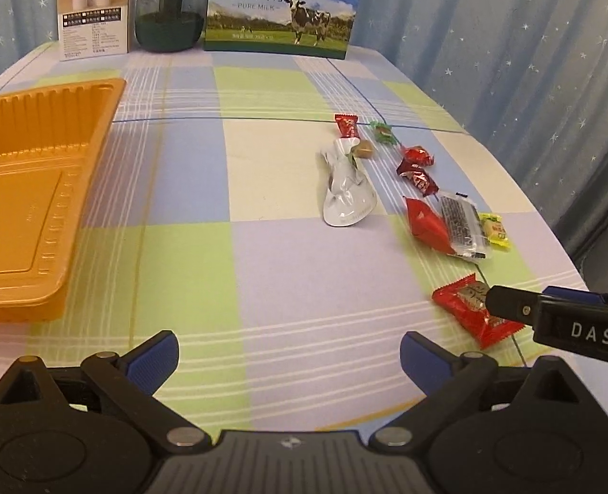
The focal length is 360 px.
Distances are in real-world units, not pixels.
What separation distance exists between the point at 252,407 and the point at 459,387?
146 mm

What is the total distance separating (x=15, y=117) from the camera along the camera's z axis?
268mm

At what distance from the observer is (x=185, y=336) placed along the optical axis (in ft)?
0.696

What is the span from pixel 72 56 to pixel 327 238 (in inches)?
22.64

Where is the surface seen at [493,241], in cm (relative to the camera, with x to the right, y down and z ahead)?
(19.6, -0.6, 33.0)

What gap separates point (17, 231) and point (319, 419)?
0.278 m

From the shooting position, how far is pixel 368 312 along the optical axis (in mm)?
253

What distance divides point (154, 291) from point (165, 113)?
25.3cm

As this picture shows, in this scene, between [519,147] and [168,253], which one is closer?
[168,253]

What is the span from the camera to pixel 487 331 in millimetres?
224

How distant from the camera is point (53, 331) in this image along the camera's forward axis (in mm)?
187

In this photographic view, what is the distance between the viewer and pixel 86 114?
0.985 ft

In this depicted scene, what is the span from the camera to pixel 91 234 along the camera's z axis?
0.809ft

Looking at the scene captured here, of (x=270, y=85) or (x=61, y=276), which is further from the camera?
(x=270, y=85)

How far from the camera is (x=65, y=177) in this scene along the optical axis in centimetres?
28.2

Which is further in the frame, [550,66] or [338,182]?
[550,66]

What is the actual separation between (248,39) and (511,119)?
0.842 metres

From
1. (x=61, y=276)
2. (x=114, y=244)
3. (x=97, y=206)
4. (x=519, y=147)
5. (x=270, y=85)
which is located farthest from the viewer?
(x=519, y=147)

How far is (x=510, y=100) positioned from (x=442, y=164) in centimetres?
73.5

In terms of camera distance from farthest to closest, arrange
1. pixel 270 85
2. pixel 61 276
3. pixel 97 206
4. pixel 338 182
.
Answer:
1. pixel 270 85
2. pixel 338 182
3. pixel 97 206
4. pixel 61 276

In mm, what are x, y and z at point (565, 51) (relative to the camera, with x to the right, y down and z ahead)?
(768, -565, 703)

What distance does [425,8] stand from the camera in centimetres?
68.9

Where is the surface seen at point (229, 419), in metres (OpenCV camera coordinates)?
(-0.042, 0.098, 0.183)
